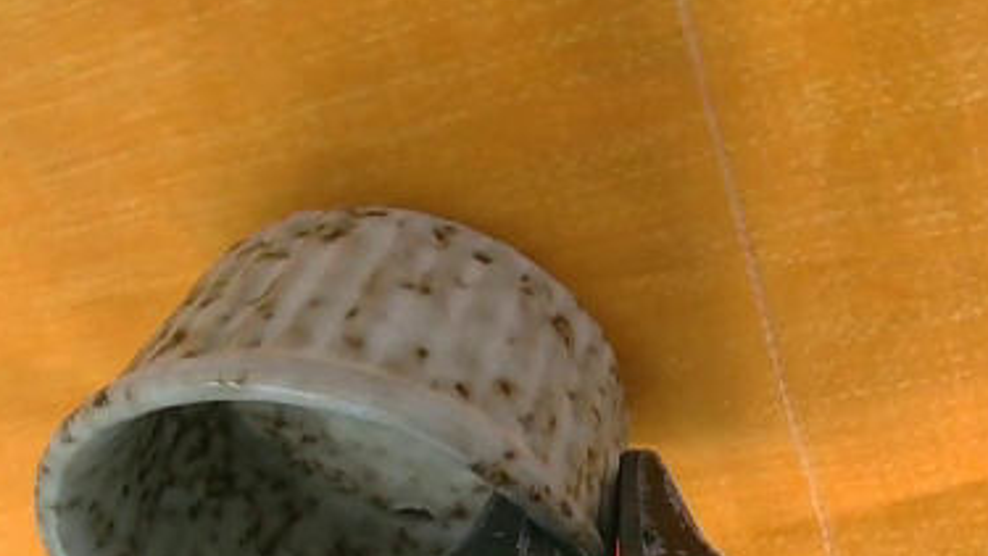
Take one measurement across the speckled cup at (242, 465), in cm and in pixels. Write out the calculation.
Actual size: about 7.4 cm
Edge pixels: (48, 545), (593, 321)
Apparent size = sqrt((593 - 48)^2 + (545 - 321)^2) = 589 px
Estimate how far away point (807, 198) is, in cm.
13.8
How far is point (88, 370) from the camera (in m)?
0.170
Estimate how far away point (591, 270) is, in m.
0.147
